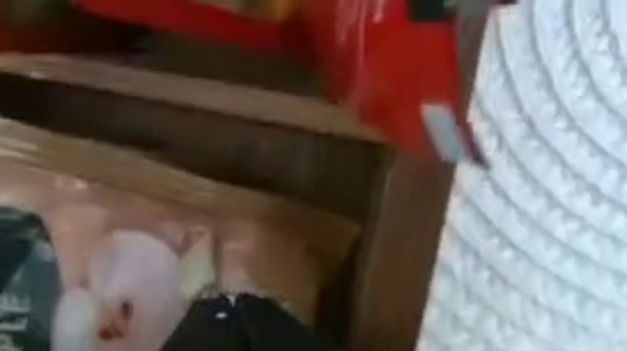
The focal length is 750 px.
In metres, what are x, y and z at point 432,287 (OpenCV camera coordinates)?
(0.021, 0.021, 0.146)

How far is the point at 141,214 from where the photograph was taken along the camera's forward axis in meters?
0.098

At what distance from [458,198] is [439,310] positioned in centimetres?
2.1

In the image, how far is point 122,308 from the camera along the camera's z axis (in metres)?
0.096

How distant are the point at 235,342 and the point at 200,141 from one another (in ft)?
0.122

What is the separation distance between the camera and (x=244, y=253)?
0.103 meters

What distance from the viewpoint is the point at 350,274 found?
109 mm

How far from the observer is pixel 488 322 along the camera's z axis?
0.480 feet

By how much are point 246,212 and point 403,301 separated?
25 millimetres

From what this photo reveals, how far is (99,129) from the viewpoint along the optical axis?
0.379 feet

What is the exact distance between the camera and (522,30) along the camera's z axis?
0.145 meters

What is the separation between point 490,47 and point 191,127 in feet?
0.200

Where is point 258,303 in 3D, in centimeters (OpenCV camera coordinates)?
(-0.8, 1.7, 10.0)

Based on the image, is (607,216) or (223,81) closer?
(223,81)

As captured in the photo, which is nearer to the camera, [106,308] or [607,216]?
[106,308]

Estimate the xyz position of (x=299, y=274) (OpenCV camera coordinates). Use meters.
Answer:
(-0.002, 0.014, 0.106)

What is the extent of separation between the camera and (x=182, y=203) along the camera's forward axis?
10.0 cm

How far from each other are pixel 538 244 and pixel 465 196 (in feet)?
0.050

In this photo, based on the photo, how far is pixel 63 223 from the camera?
0.095 metres
